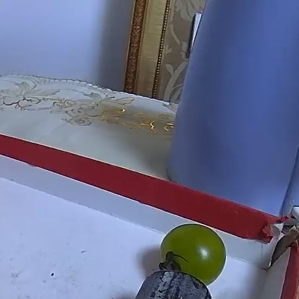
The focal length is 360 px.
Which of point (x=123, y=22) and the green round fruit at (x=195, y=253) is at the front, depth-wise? green round fruit at (x=195, y=253)
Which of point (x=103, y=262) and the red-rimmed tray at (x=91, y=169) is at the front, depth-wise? point (x=103, y=262)
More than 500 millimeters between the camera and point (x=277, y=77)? No
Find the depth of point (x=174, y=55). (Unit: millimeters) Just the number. 803
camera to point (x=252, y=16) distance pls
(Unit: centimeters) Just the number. 23.7
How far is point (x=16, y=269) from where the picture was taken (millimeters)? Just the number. 188
